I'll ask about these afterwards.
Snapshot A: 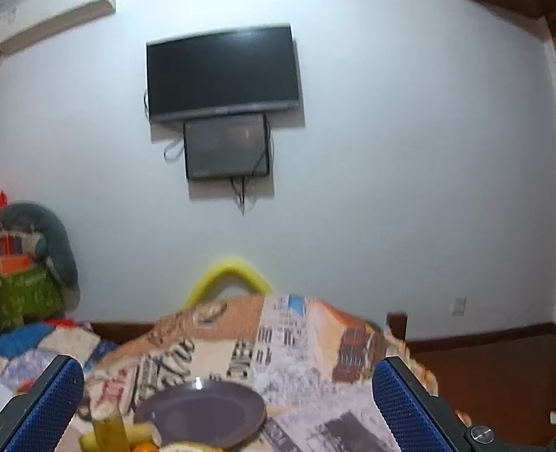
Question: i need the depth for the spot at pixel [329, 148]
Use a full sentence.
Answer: From the lens, the spot at pixel [329, 148] is about 163 cm away.

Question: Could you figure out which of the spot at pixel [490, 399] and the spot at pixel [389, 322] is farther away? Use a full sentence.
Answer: Of the spot at pixel [490, 399] and the spot at pixel [389, 322], the one farther from the camera is the spot at pixel [490, 399].

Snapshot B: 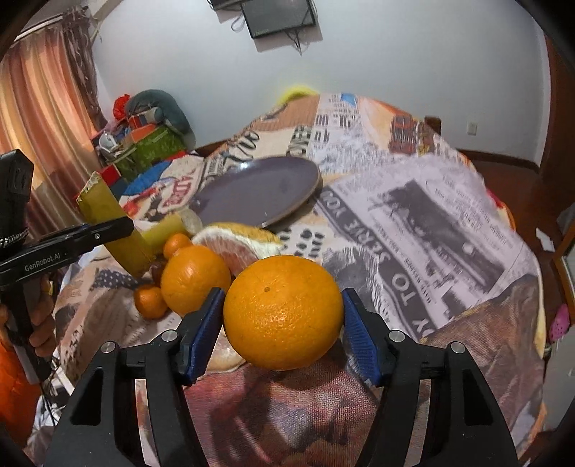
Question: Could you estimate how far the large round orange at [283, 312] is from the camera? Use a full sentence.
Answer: Seen from the camera, the large round orange at [283, 312] lies at a depth of 9 cm.

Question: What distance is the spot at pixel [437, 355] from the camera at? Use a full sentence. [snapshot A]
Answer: Judging by eye, the spot at pixel [437, 355] is 168 cm from the camera.

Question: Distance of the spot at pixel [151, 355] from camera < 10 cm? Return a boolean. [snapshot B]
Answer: true

